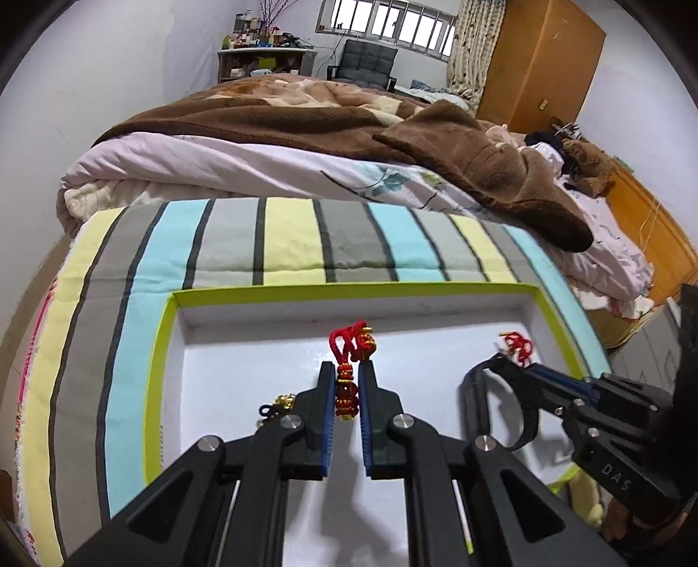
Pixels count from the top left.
**Question:** Compared with the green-rimmed box lid at x=270, y=291, is the striped cushion at x=288, y=238 farther from the camera? (yes/no)
**Answer:** yes

**Question:** Estimate the distance from the camera to the spot at x=291, y=486.
**Answer:** It's 10.6 centimeters away.

**Question:** Would you say the spot at x=517, y=236 lies more than 17 centimeters from where the camera is? (yes/no)
**Answer:** yes

**Question:** Need the farther of the spot at x=343, y=518 and the spot at x=171, y=191 from the camera.
**Answer:** The spot at x=171, y=191 is deeper.

